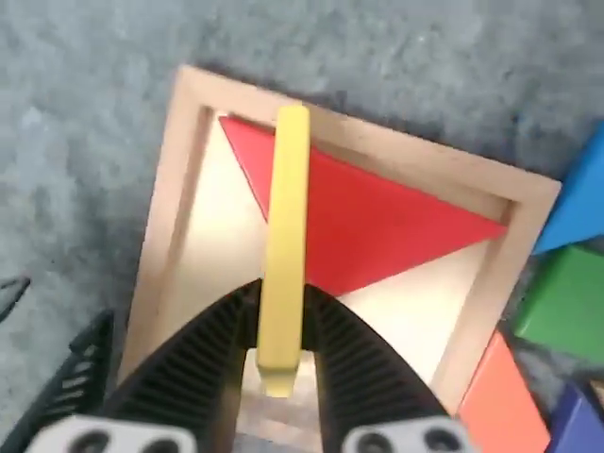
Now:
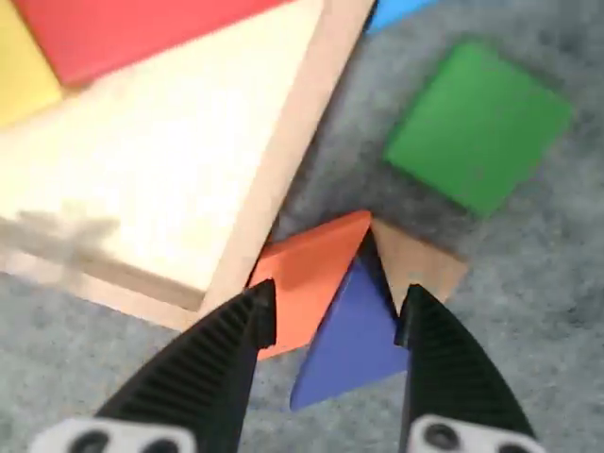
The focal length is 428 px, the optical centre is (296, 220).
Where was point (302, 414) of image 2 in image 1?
out of view
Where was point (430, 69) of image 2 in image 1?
out of view
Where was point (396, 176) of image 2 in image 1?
out of view
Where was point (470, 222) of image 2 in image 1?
out of view
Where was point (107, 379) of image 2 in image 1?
out of view
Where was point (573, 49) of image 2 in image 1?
out of view
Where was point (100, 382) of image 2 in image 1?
out of view
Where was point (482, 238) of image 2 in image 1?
out of view
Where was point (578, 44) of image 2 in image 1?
out of view
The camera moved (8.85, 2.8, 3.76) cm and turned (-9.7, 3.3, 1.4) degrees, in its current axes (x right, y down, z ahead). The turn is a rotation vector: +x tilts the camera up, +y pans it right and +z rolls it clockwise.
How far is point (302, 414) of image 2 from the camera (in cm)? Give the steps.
In image 1: out of view, so can't triangulate
Depth by eye: about 16.5 cm
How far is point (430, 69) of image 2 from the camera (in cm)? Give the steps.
In image 1: out of view, so can't triangulate
Depth by eye: about 11.2 cm
